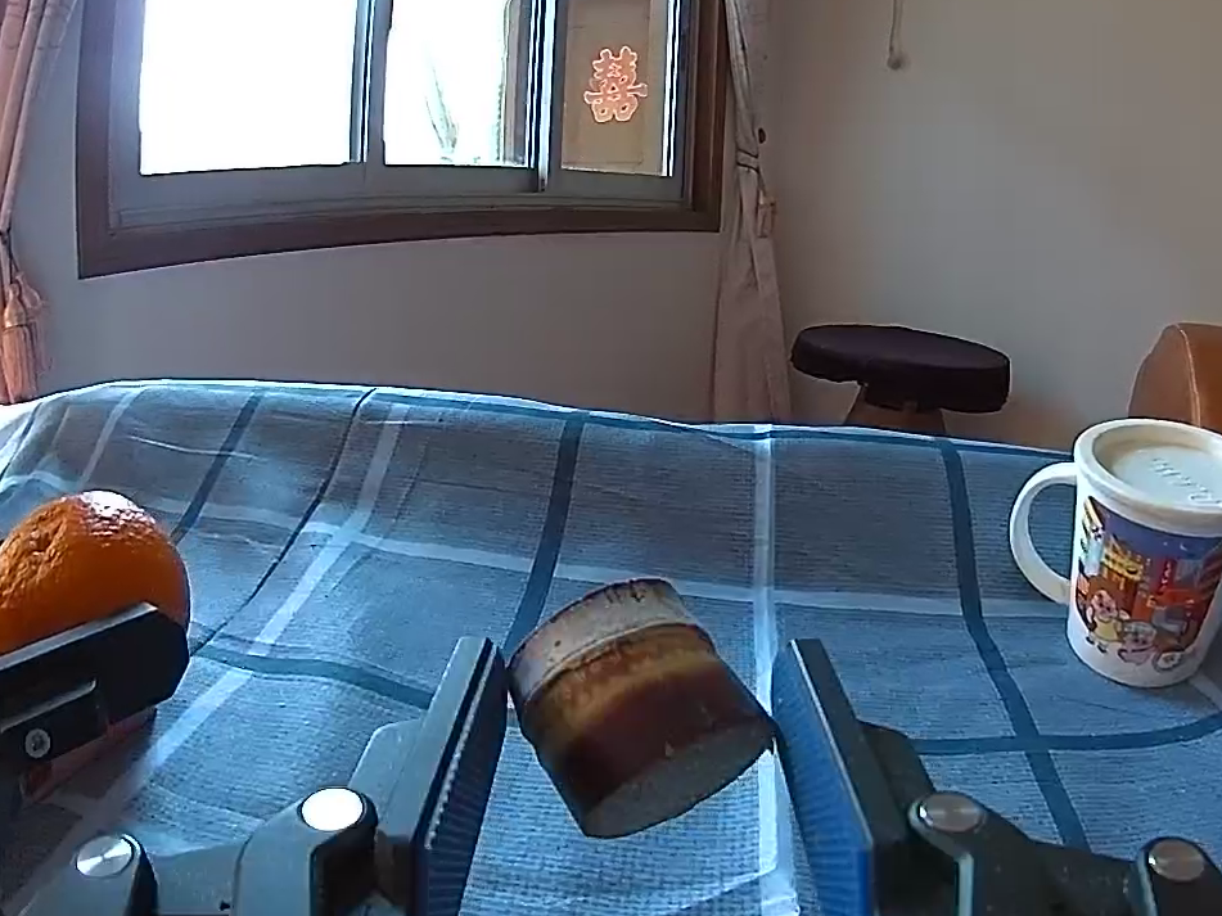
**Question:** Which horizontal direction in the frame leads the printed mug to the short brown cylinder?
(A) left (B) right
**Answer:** (A)

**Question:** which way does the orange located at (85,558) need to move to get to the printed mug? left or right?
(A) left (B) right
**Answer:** (B)

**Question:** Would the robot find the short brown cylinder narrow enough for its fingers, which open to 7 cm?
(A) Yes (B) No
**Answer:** (A)

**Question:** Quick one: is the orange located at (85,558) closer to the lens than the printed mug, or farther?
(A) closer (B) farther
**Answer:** (A)

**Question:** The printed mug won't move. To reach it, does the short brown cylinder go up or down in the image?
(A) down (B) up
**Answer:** (B)

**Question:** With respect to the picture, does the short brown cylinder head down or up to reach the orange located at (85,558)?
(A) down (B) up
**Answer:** (B)

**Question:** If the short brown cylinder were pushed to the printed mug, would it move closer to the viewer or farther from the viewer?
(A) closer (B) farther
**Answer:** (B)

